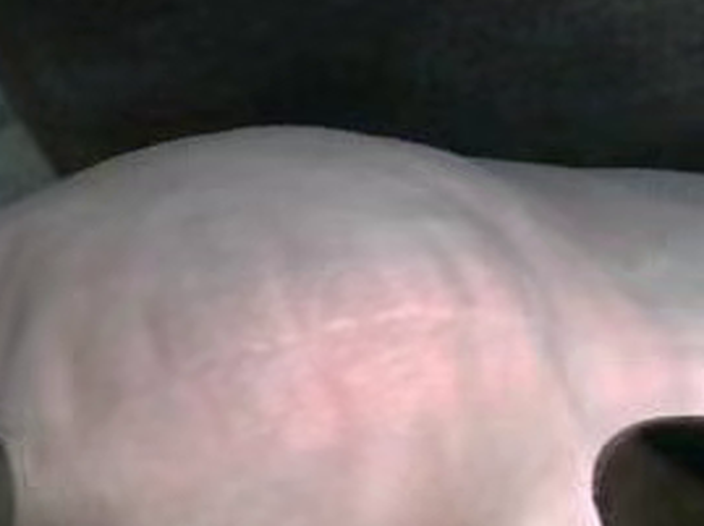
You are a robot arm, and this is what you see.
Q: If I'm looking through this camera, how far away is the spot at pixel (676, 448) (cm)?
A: 9.5 cm
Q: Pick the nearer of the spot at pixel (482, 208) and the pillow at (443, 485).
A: the pillow at (443, 485)
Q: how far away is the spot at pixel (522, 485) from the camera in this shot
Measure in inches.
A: 6.5 in
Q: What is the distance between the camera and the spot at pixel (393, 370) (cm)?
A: 15.6 cm
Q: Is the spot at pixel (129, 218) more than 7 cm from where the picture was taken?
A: yes
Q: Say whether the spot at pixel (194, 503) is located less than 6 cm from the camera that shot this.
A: no
